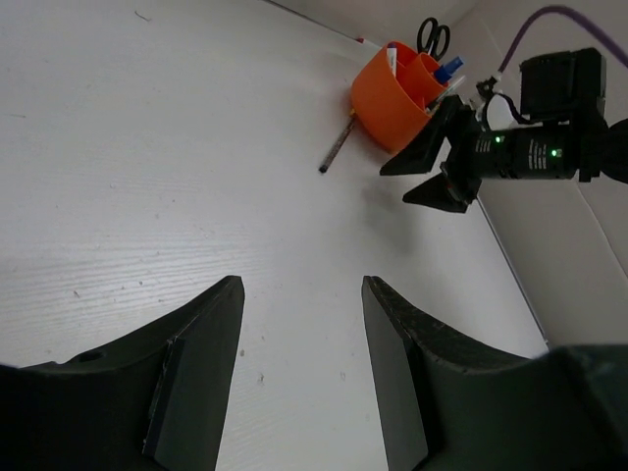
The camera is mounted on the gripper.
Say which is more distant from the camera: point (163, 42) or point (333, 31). Point (333, 31)
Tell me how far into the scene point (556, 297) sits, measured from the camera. Approx. 70.5 centimeters
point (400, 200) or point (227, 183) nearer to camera Point (227, 183)
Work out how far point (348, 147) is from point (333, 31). Approx. 26.9 centimeters
